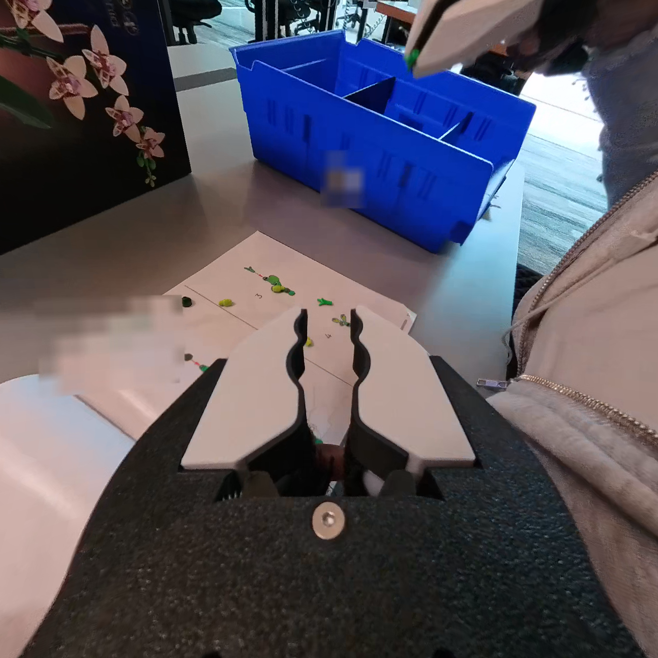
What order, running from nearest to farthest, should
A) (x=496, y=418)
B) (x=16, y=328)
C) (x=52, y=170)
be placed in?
1. (x=496, y=418)
2. (x=16, y=328)
3. (x=52, y=170)

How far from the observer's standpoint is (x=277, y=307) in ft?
0.738

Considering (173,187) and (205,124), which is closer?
(173,187)

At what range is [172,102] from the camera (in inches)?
10.17

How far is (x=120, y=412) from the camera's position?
0.158 meters

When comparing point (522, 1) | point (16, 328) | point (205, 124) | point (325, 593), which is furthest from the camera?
point (205, 124)

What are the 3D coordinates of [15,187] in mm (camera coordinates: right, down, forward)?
(-220, -99, 194)

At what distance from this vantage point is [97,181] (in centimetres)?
23.6

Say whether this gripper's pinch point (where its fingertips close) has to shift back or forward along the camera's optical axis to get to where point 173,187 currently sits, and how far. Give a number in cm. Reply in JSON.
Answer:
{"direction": "forward", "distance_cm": 15.0}

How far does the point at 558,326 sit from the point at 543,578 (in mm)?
173

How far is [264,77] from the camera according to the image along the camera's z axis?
27.2 cm

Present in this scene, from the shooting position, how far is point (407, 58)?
142mm

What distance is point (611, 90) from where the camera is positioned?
0.627ft

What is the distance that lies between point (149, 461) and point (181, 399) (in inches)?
0.73

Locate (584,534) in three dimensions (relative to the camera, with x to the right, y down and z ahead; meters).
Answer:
(0.098, 0.079, 0.106)

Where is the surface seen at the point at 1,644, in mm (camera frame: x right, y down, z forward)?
(-123, 118, 103)

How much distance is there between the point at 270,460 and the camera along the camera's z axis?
2.66 inches

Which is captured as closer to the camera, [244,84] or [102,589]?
[102,589]

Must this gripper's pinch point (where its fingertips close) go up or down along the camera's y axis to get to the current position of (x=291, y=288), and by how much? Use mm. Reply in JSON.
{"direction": "up", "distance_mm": 26}

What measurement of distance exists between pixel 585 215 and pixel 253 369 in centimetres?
302.3

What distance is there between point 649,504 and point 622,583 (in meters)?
0.031

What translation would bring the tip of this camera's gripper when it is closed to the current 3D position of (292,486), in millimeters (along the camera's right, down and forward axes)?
(-20, 94, 4)

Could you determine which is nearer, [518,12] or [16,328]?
[518,12]

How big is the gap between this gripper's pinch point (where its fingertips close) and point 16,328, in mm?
203

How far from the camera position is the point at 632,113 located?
0.192 meters

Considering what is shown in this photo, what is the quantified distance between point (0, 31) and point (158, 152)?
114mm

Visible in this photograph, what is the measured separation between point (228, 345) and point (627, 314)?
0.748ft
